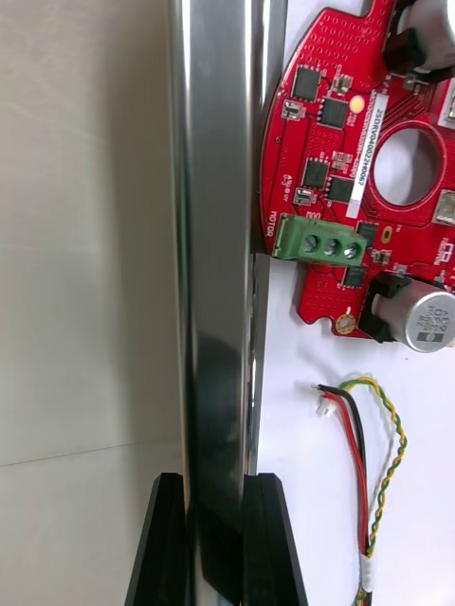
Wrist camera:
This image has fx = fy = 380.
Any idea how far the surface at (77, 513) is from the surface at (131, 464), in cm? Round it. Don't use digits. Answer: three centimetres
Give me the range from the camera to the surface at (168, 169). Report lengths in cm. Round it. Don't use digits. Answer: ten centimetres
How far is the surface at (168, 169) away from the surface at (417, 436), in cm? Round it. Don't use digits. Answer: sixteen centimetres
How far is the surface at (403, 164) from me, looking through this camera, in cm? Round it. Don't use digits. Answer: twelve centimetres
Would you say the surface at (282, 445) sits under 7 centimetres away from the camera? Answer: no
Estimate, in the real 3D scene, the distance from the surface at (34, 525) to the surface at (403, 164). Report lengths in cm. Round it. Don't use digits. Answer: eighteen centimetres
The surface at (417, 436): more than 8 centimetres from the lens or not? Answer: yes
